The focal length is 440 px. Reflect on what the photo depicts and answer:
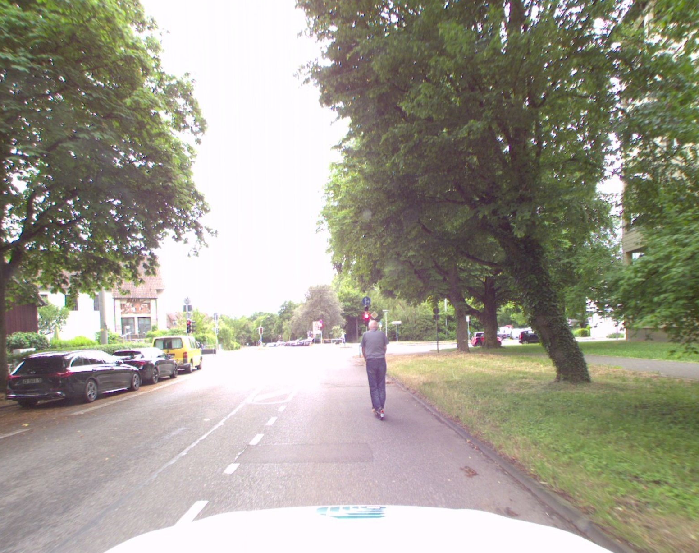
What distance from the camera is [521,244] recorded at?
32.6ft

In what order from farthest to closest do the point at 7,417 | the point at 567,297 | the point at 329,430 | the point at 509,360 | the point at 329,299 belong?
1. the point at 329,299
2. the point at 509,360
3. the point at 7,417
4. the point at 329,430
5. the point at 567,297

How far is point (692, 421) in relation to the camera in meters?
5.64

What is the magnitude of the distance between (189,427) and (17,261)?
390 inches

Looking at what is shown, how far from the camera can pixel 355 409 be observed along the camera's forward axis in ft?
29.5

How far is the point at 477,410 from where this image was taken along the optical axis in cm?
751

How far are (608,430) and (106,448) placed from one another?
6.97 meters

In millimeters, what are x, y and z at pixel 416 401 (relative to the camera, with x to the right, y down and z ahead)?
(1598, 2977, 10192)

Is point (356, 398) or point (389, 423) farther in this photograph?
point (356, 398)

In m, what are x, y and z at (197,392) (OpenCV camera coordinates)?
(-4.71, 3.55, 13.08)

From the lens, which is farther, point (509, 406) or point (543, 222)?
point (543, 222)

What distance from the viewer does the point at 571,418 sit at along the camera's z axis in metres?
6.24

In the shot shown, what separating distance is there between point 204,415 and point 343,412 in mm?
2858

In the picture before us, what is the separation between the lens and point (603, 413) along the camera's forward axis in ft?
20.8

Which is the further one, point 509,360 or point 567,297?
point 509,360

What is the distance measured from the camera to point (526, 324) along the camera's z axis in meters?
9.69

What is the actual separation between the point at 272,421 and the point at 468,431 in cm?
360

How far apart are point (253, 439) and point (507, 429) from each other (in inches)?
149

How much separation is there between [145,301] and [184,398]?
5305cm

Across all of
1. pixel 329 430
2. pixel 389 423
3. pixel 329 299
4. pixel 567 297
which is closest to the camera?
pixel 567 297

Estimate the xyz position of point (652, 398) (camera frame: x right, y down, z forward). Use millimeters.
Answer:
(5228, 2087, 7369)

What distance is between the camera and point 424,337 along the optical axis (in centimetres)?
6028

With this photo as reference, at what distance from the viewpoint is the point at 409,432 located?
6881mm
